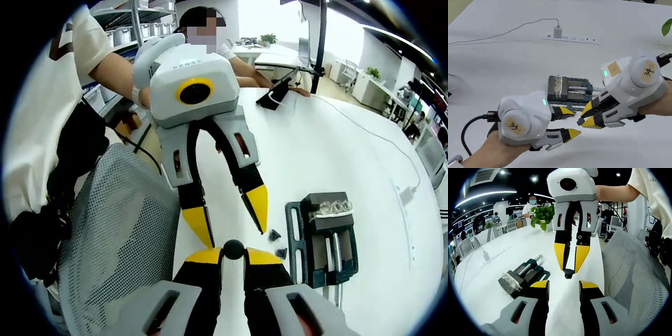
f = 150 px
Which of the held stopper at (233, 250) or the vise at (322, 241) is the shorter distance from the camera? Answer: the held stopper
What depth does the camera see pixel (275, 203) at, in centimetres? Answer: 24.7 cm
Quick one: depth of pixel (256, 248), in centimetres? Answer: 20.8 cm
